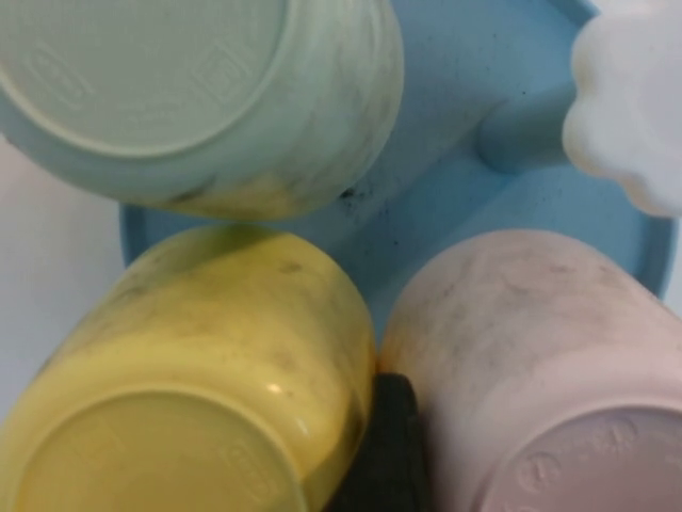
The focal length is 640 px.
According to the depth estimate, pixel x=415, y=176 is 21.5 centimeters from the camera.
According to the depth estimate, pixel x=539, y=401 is 9.6 centimeters from the camera.
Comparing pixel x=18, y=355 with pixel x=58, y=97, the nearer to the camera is pixel x=58, y=97.
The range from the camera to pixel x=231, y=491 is 9.0 centimeters.
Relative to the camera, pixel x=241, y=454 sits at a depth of 8.9 centimeters.
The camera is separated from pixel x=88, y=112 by 8.7 centimeters.
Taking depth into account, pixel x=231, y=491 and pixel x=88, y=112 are 5.5 centimeters apart.
